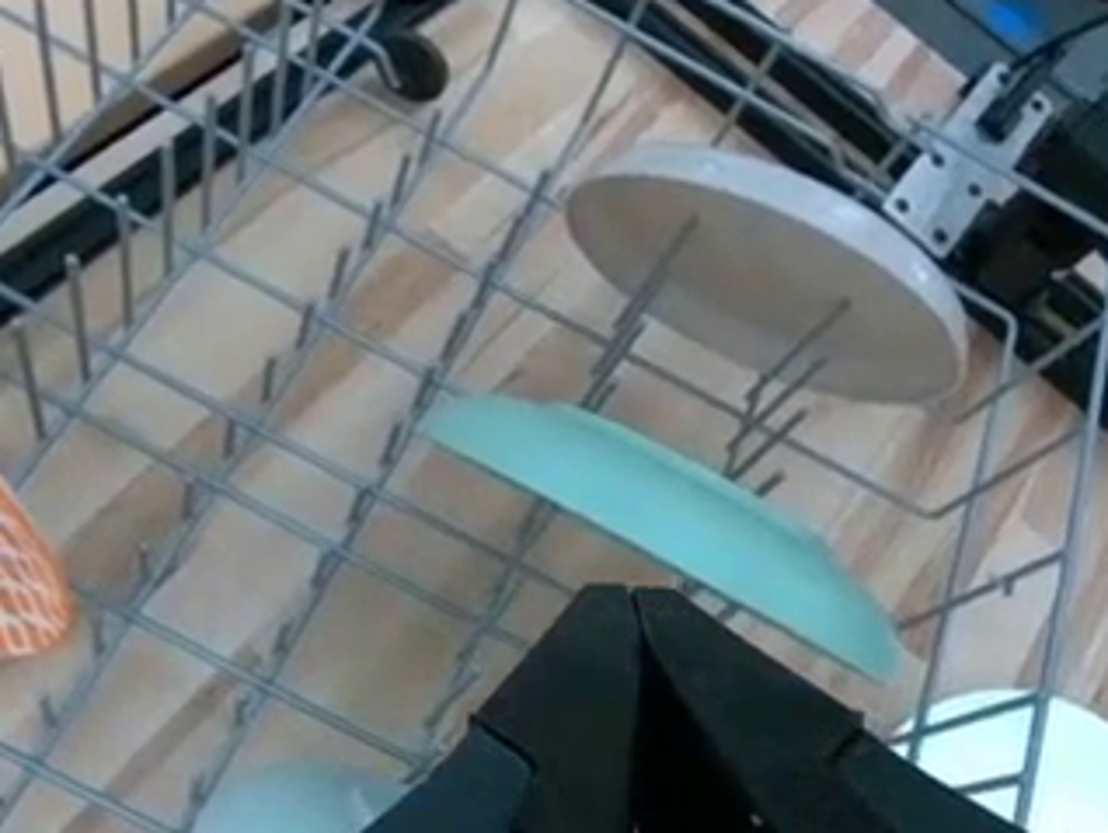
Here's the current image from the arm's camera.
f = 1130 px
* **approx. length of the teal-green plate (m):** 0.163
* **the teal-green plate distance to camera (m):** 0.350
